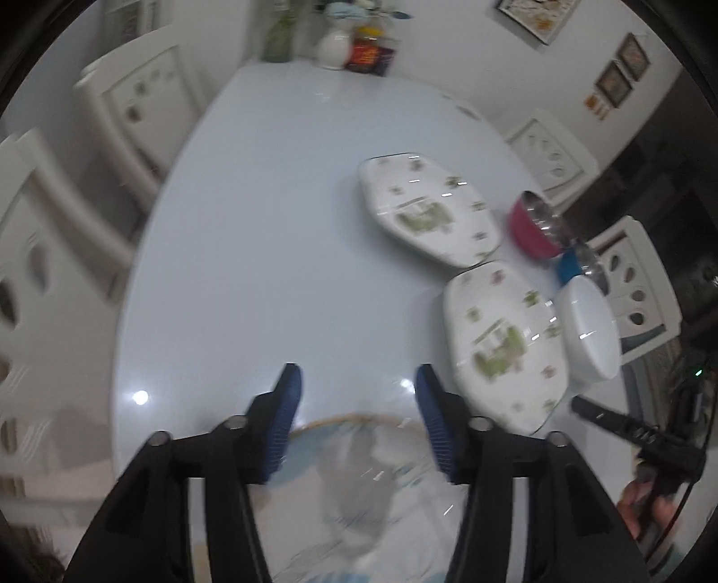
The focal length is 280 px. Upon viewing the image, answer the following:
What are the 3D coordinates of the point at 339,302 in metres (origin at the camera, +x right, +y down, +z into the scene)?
(-0.016, 0.003, 0.252)

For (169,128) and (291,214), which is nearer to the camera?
(291,214)

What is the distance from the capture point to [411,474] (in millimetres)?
195

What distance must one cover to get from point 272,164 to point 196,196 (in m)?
0.108

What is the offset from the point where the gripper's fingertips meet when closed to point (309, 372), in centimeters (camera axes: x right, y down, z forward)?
(-3.8, 2.5, 8.5)

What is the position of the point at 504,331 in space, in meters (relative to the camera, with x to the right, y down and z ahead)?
(0.169, 0.037, 0.281)

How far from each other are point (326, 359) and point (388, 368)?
5.5 cm

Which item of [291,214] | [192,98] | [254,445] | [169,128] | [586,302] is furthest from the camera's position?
[192,98]

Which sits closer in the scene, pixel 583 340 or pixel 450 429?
pixel 450 429

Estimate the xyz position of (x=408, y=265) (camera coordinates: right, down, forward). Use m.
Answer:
(0.057, -0.036, 0.296)

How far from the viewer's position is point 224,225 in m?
0.254

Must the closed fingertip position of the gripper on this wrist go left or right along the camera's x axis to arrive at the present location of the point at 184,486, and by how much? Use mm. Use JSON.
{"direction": "left", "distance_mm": 52}

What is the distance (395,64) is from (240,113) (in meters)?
0.623

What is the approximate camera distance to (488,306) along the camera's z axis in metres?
0.288

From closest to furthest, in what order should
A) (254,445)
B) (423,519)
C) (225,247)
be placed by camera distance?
(254,445), (423,519), (225,247)

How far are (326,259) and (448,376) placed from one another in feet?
0.542

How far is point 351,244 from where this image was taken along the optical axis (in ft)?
0.942

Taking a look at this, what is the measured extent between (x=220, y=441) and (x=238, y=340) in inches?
6.17

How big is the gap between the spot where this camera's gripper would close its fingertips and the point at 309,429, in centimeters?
9.6

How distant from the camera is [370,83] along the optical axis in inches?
22.60

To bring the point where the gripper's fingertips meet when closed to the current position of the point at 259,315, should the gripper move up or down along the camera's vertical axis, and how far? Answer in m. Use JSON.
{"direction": "up", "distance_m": 0.021}

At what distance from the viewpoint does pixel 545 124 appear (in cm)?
65.8

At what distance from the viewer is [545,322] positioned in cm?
28.6

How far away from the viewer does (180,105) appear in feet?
1.299

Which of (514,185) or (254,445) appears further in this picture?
(514,185)

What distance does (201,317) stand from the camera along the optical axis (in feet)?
0.684

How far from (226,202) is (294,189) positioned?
8.2 centimetres
